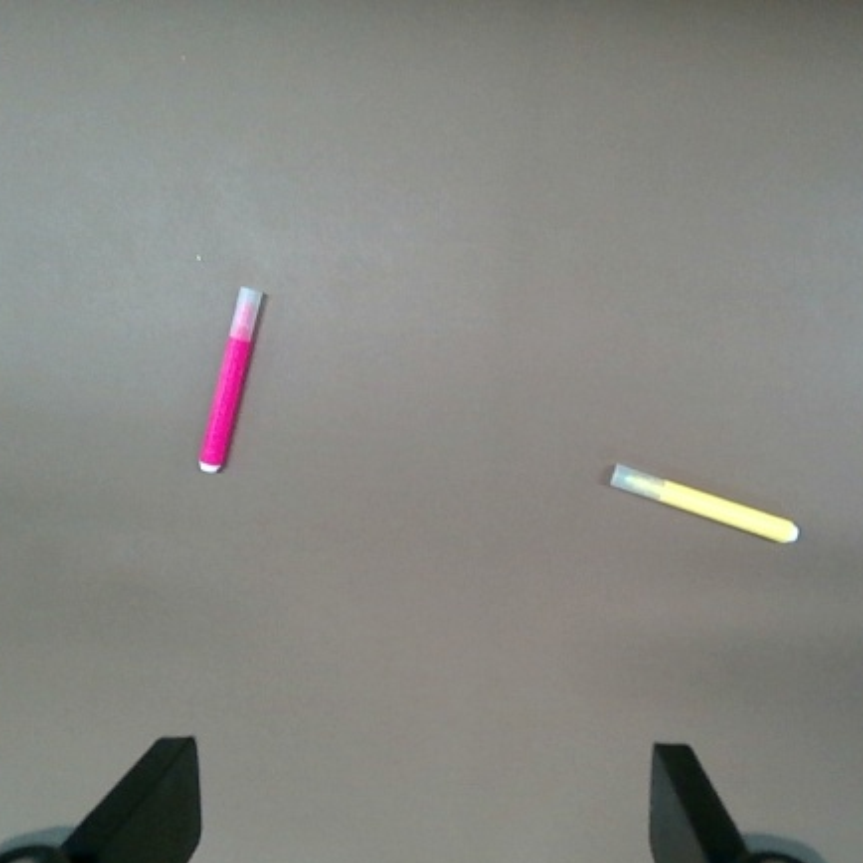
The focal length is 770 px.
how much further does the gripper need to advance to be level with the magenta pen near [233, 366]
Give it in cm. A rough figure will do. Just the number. 39
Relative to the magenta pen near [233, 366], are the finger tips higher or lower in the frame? lower
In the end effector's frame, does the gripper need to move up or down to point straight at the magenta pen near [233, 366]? up
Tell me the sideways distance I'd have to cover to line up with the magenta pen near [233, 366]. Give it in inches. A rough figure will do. 6 to the left
